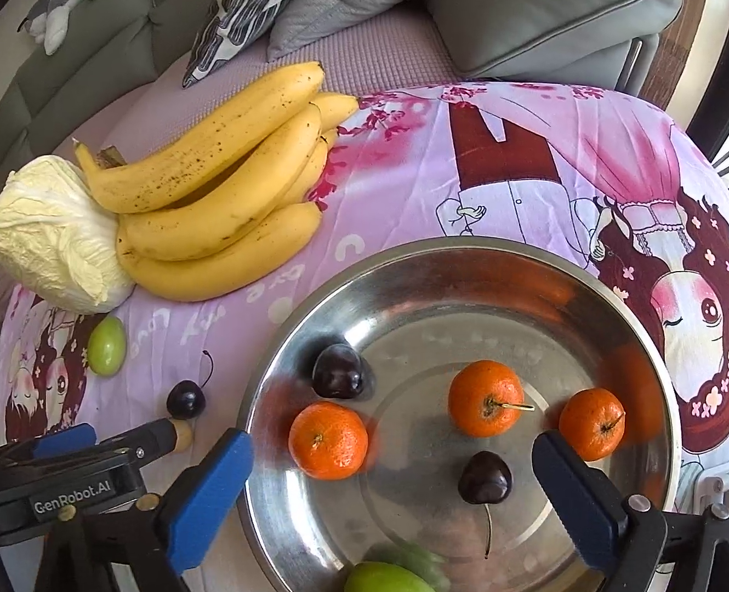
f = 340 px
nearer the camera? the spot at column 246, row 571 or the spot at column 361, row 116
the spot at column 246, row 571
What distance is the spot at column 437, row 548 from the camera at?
around 0.139 metres
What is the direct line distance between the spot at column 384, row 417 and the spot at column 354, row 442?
around 0.031 metres
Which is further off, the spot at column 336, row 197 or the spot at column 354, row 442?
the spot at column 336, row 197
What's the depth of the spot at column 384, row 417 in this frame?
around 0.175 metres
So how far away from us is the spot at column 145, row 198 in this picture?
around 0.180 metres
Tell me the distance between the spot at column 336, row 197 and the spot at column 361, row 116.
around 0.107 metres
